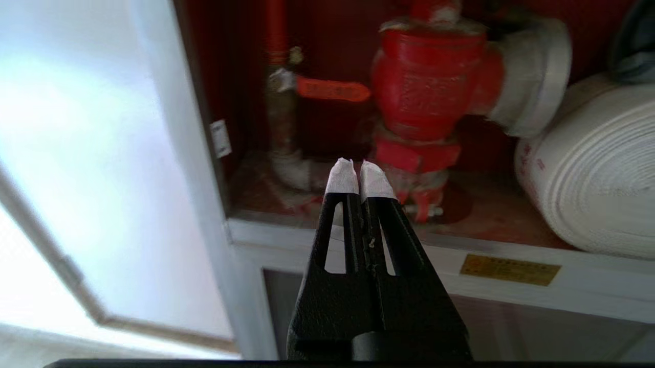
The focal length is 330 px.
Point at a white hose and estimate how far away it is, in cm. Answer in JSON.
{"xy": [585, 164], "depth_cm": 30.2}
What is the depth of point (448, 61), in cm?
27.0
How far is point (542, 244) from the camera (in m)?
0.354
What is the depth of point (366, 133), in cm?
46.1
